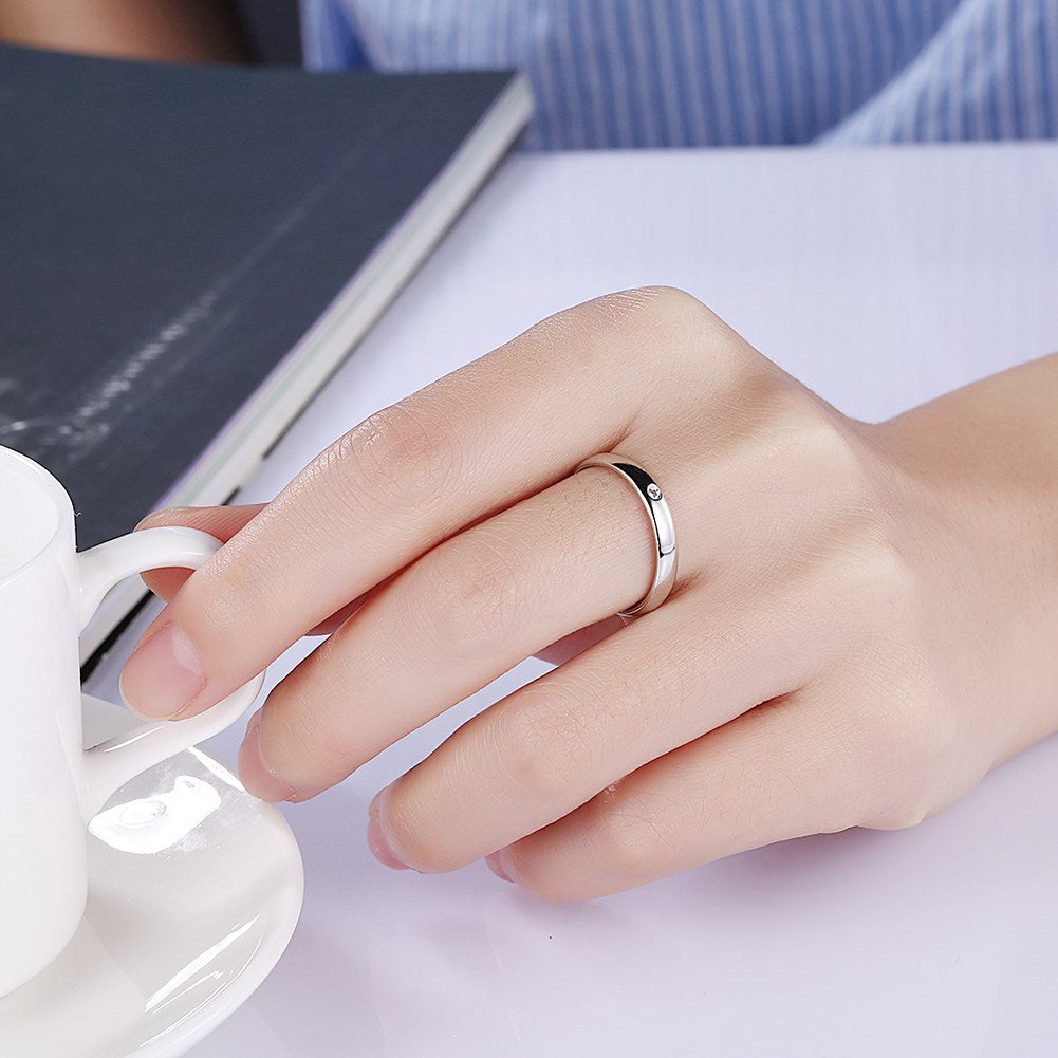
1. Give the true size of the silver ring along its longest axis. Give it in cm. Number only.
1.9
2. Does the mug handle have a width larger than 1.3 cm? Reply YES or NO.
YES
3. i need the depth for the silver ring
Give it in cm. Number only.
29.0
